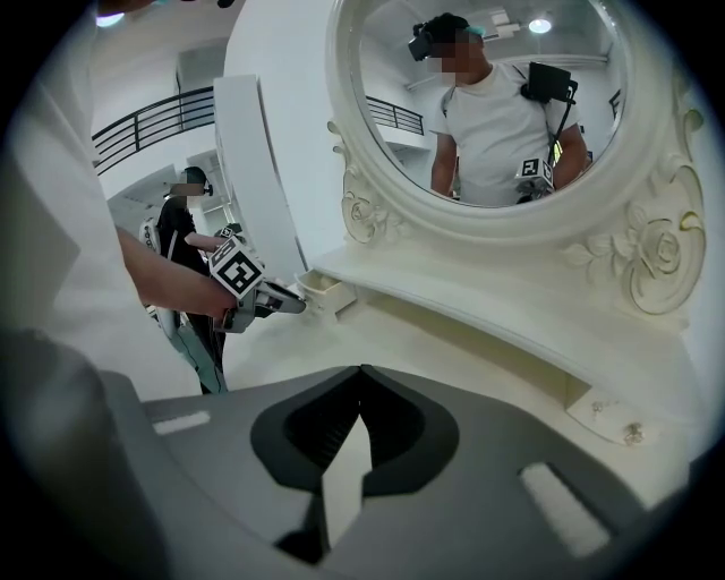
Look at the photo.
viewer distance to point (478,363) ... 21.2 centimeters
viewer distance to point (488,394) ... 17.0 centimeters
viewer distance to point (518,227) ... 17.0 centimeters
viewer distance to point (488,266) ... 22.5 centimeters
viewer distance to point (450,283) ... 23.9 centimeters
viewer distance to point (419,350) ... 26.0 centimeters
